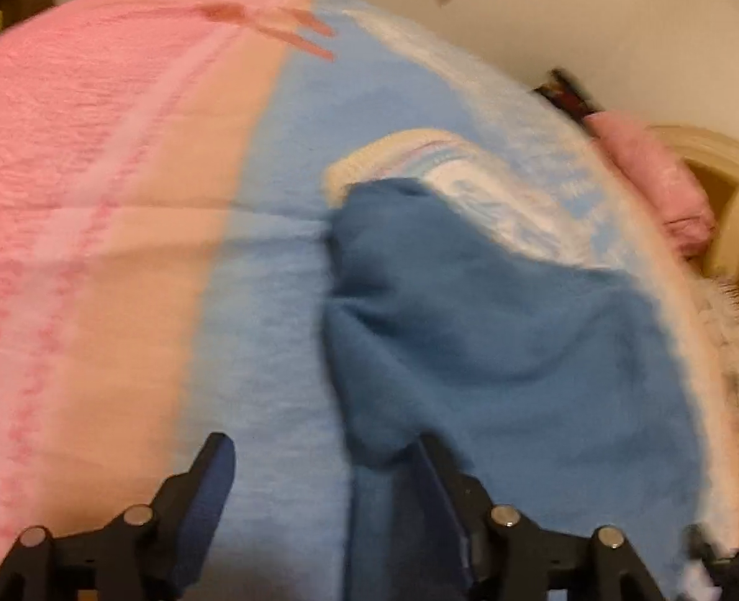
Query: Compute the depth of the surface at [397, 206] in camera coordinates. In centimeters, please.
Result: Roughly 17.4 cm.
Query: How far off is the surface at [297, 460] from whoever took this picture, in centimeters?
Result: Roughly 11.8 cm.
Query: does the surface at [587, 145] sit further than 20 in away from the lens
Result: Yes
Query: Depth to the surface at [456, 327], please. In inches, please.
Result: 5.7 in.
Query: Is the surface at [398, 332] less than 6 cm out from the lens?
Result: No
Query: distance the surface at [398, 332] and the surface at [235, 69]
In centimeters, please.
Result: I get 22.1 cm.
